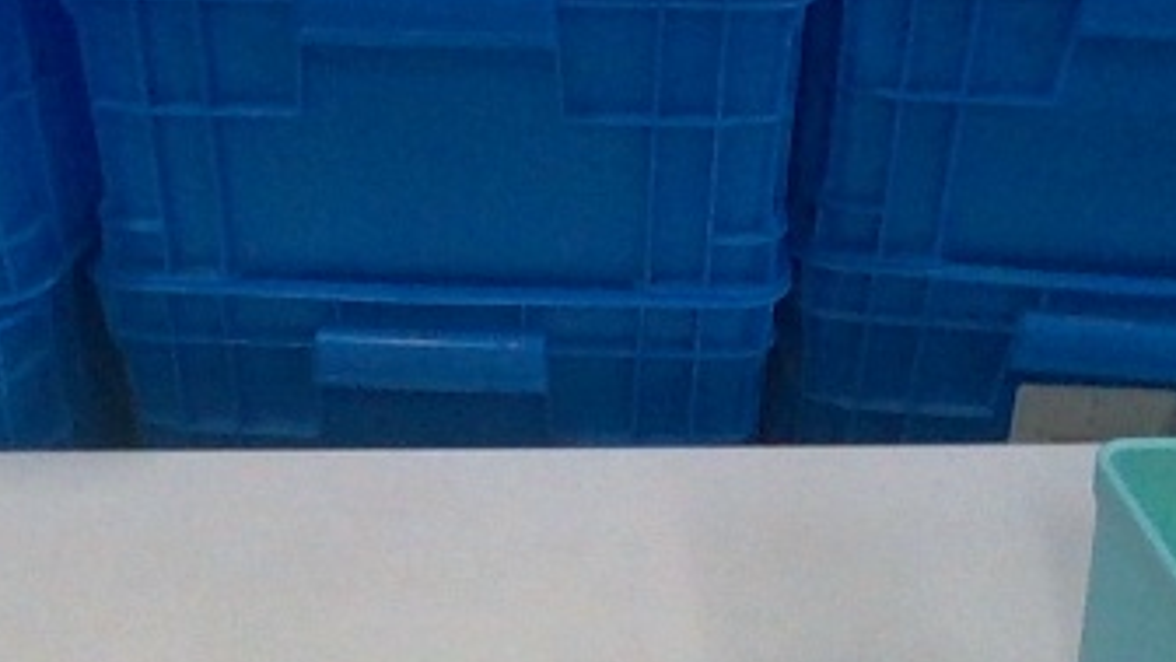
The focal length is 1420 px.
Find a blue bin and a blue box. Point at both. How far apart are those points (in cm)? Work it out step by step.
Blue bin: pixel (236, 362), depth ≈ 65.2 cm
Blue box: pixel (533, 99), depth ≈ 58.3 cm
Offset in the image plane ≈ 17.4 cm
Depth offset = 65.2 - 58.3 = 6.9 cm
Total distance = √(offset in the image plane² + depth offset²) = √(17.4² + 6.9²) = 18.7 cm
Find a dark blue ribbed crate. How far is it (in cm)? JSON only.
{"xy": [890, 348], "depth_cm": 68.0}
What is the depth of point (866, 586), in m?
0.528
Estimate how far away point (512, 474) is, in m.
0.592
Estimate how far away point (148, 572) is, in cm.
53.4
